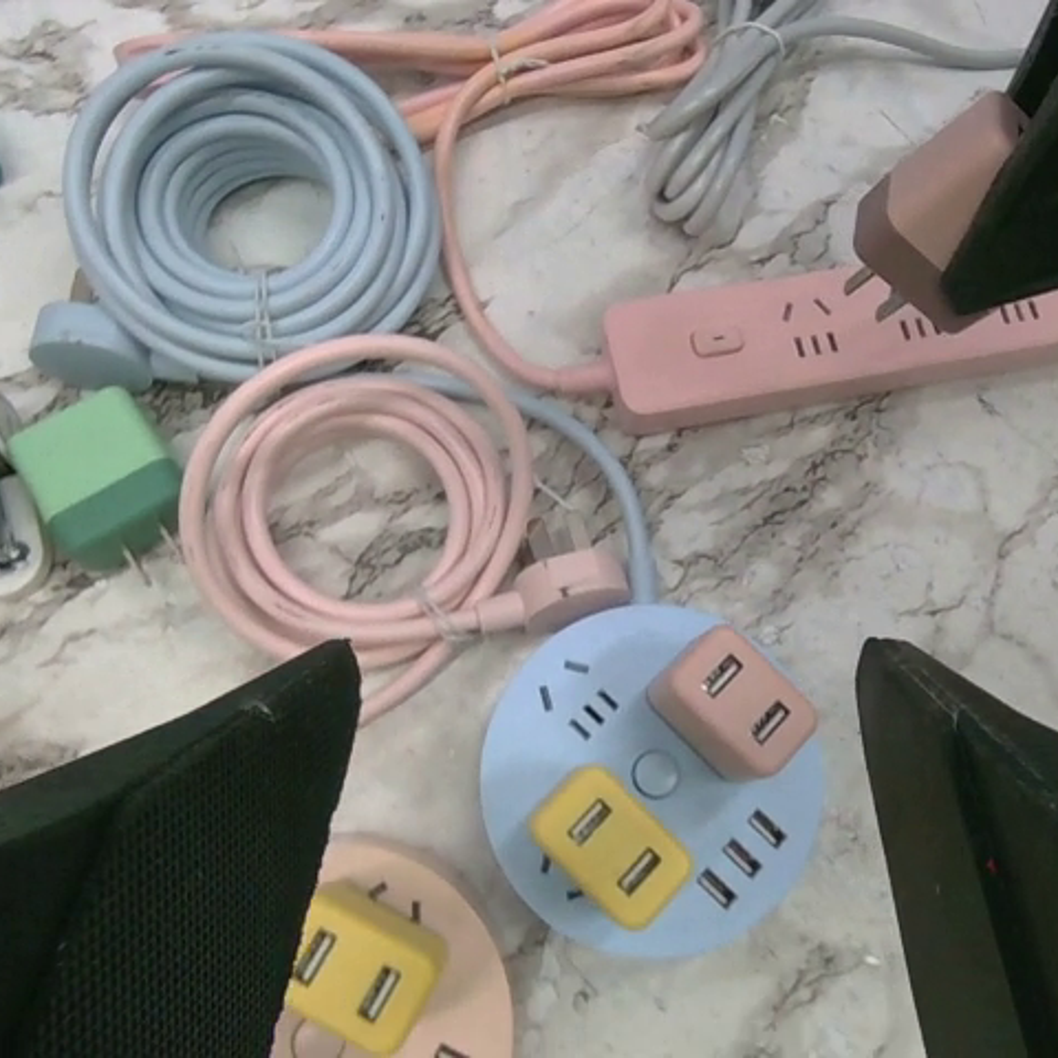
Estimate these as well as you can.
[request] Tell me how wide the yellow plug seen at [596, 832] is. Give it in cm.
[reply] 2.5 centimeters.
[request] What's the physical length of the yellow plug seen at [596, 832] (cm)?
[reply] 4.1 centimeters.
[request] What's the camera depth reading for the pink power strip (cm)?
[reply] 34.1 centimeters.
